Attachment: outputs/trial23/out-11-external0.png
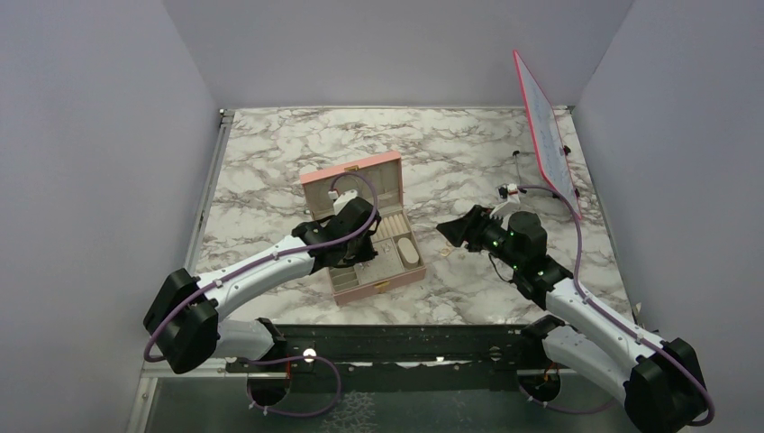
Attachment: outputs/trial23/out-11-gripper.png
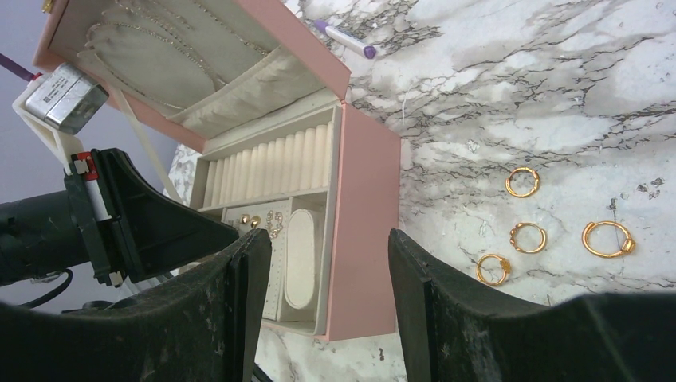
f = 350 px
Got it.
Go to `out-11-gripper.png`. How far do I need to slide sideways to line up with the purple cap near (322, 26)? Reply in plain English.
About 1.6 centimeters left.
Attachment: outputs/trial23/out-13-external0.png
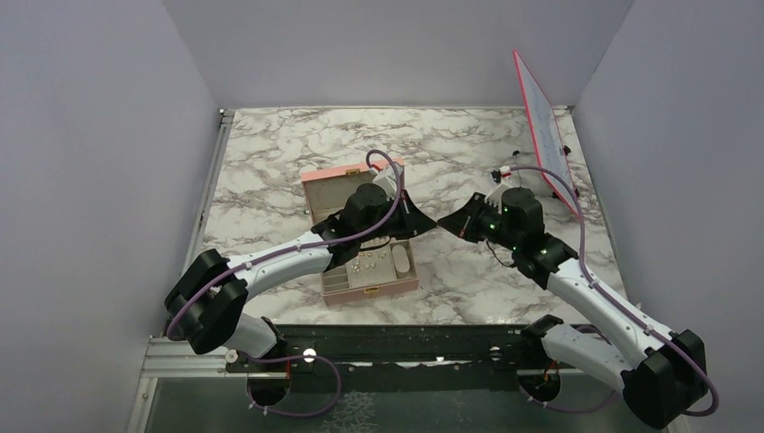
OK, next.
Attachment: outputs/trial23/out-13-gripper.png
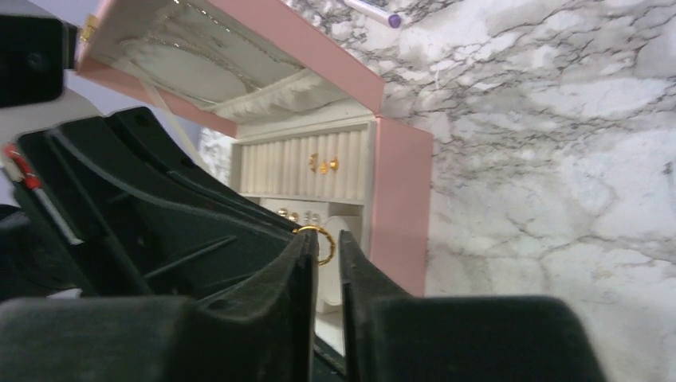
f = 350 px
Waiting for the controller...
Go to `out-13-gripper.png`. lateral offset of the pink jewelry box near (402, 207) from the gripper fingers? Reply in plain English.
Around 5.7 centimeters right.
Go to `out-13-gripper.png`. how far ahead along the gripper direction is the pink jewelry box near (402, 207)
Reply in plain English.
Around 9.3 centimeters forward.
